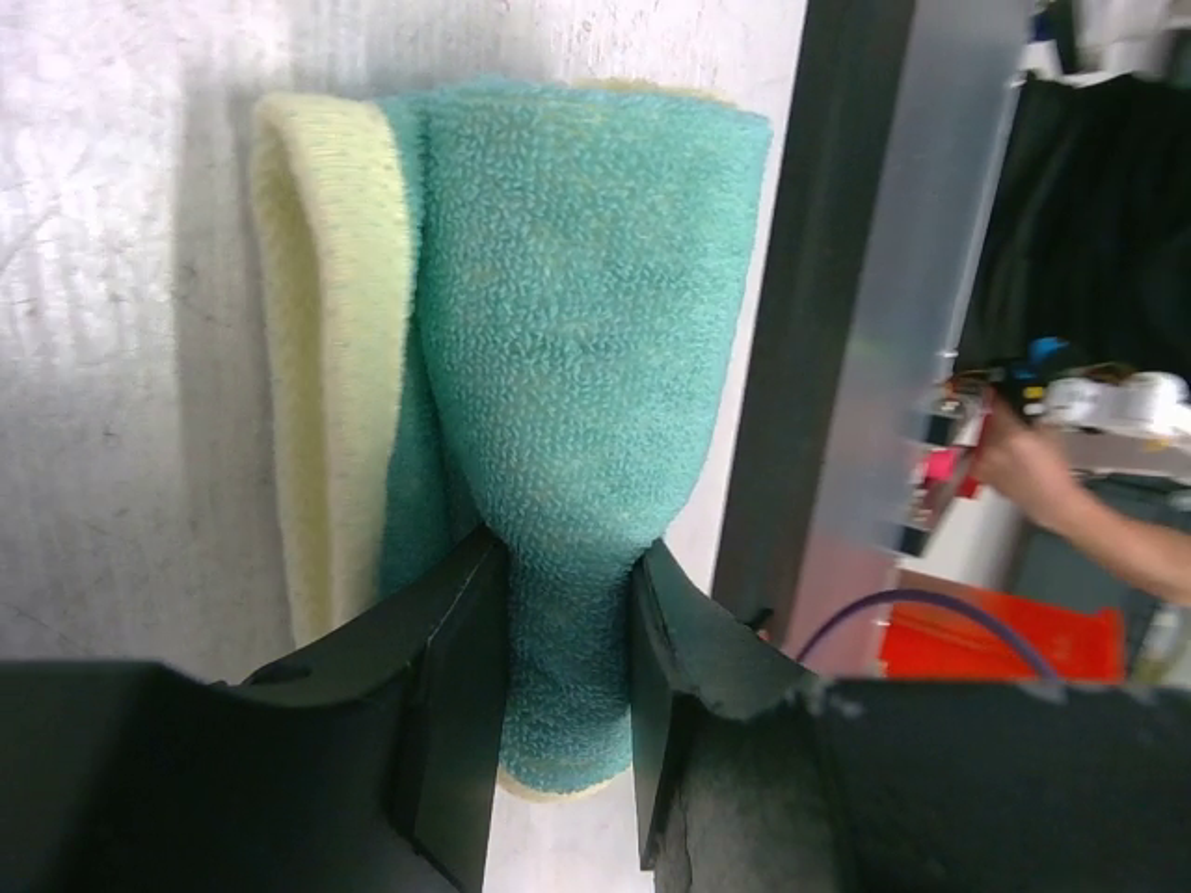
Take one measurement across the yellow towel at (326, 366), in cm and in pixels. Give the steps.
Physical size: about 1.9 cm
Endpoints: (270, 371), (402, 360)
Size in the image = sqrt((402 - 270)^2 + (371 - 360)^2) = 132 px
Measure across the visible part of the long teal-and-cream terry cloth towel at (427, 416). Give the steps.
Physical size: about 6.8 cm
Endpoints: (274, 393), (701, 457)
Size in the image = sqrt((701 - 274)^2 + (457 - 393)^2) = 432 px
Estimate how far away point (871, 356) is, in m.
0.44
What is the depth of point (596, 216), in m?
0.10
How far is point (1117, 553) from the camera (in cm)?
99.8
